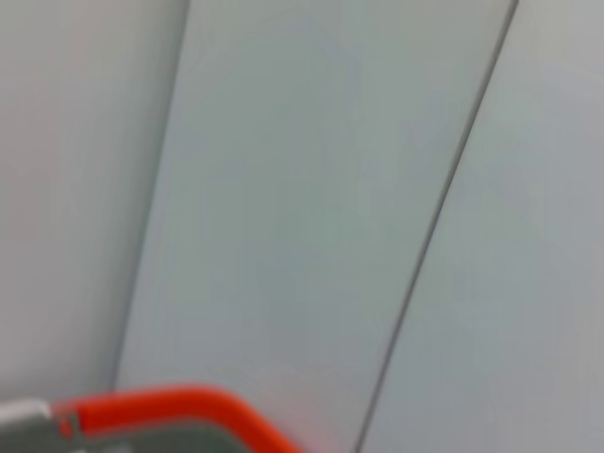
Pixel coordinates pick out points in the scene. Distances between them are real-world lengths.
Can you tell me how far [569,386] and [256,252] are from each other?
0.869ft

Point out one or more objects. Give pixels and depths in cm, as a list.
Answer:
- orange handle clip [171,407]: 43.6 cm

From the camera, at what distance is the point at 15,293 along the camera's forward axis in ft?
2.081

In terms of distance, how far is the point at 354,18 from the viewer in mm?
399

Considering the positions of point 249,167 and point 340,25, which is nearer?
point 340,25

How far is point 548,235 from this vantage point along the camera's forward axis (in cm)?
30.0

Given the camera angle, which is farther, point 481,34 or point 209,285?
point 209,285

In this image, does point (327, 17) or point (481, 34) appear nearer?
point (481, 34)

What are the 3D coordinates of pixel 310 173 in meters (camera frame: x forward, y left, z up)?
(0.431, -0.002, 0.043)

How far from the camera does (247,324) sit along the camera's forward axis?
19.22 inches

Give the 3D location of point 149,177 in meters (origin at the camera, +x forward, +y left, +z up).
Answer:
(0.676, 0.186, 0.061)

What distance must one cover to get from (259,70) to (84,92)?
21.4 cm

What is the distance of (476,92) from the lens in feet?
1.083

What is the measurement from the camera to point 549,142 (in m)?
0.300

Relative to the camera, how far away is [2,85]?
0.536m

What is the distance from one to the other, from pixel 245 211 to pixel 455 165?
0.689ft

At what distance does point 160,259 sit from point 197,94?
0.588ft

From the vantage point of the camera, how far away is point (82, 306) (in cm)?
69.1
